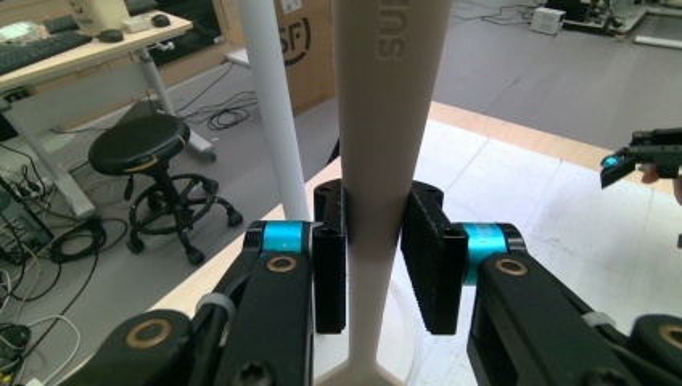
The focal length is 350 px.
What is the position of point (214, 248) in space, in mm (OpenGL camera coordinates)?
(-481, -218, -1338)

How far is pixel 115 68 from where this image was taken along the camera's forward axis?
1.592 meters

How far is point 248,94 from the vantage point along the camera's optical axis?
89.29 inches

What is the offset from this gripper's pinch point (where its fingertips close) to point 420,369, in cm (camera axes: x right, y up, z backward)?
(7.3, -17.6, -24.5)

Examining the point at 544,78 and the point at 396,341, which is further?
the point at 544,78

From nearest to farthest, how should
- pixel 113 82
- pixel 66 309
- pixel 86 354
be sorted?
1. pixel 86 354
2. pixel 66 309
3. pixel 113 82

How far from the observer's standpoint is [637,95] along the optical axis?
6.317 ft

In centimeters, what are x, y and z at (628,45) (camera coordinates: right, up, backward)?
(201.3, 102.1, -241.3)

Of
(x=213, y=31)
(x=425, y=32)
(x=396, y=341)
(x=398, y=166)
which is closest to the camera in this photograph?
(x=425, y=32)

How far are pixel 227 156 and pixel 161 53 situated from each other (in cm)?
113.2

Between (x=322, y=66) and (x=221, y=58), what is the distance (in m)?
1.134

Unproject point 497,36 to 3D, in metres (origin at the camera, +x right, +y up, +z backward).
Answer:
(1.241, 1.225, -2.717)

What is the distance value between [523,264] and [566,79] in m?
2.557

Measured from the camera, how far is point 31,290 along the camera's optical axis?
1.242m

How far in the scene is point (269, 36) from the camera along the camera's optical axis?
0.170 m

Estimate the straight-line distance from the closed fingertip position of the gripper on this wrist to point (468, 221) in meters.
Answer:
0.428

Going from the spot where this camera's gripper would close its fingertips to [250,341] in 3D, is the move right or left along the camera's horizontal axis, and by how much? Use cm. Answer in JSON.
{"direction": "left", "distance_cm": 2.4}

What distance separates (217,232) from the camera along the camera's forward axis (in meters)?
1.402

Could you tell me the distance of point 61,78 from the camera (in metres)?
1.474

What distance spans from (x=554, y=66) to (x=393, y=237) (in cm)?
268.6

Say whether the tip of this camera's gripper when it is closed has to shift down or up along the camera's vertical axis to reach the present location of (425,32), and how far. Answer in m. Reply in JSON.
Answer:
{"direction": "up", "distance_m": 0.036}

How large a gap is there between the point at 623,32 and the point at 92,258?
347.6 cm

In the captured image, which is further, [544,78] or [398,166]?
[544,78]

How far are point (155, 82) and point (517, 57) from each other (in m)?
2.290

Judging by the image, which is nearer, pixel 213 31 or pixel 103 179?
pixel 103 179

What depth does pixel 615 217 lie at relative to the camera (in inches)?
19.17

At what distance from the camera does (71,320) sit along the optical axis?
3.770 feet
